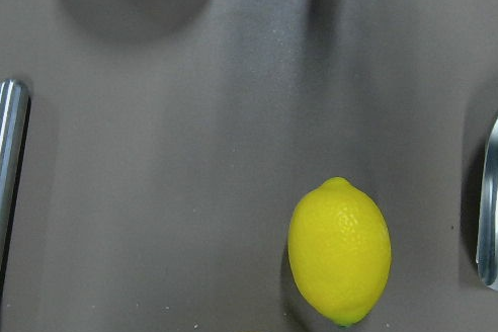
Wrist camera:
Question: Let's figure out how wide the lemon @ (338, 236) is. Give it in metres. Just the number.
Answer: 0.069

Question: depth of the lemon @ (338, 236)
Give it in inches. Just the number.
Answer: 11.1

